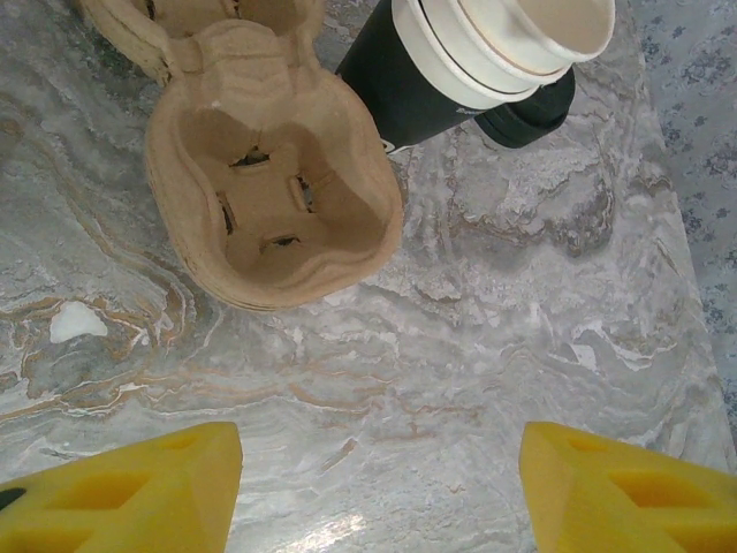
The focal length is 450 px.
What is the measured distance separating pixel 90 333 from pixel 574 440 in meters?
0.20

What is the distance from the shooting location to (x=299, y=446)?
243 mm

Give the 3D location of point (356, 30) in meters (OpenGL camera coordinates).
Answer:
(-0.012, 0.168, -0.306)

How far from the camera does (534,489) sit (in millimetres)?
86

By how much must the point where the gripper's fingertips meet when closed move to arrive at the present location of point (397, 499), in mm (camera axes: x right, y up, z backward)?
(13, -98, -176)

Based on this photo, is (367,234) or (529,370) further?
(529,370)

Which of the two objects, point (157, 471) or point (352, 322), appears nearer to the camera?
point (157, 471)

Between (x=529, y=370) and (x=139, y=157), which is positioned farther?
(x=529, y=370)

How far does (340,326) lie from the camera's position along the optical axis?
267mm

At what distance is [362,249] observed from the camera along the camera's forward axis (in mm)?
213

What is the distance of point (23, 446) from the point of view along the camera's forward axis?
183 mm

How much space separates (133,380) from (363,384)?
0.402ft

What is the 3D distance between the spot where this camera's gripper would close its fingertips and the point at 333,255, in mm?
118

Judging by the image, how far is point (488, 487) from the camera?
0.31 m

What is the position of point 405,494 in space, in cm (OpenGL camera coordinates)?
(1.9, -13.2, -27.2)

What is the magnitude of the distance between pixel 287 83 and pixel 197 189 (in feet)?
0.22

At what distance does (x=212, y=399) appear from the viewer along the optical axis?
22.4cm

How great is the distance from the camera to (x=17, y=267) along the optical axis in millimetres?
191

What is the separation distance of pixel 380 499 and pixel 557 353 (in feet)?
0.62

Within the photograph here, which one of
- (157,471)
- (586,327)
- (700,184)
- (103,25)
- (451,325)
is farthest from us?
(700,184)

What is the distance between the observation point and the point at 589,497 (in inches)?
2.54

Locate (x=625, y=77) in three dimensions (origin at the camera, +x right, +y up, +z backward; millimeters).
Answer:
(277, 219, -491)

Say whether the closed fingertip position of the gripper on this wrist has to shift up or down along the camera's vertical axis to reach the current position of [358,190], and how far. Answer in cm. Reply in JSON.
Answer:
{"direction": "up", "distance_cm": 7.8}

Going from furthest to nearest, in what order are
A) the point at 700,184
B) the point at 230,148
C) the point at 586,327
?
the point at 700,184 > the point at 586,327 > the point at 230,148

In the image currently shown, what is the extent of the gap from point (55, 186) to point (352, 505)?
0.22 meters

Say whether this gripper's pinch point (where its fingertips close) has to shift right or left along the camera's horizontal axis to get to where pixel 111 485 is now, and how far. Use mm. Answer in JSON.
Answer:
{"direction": "left", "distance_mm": 43}

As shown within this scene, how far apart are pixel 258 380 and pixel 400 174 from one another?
162 mm
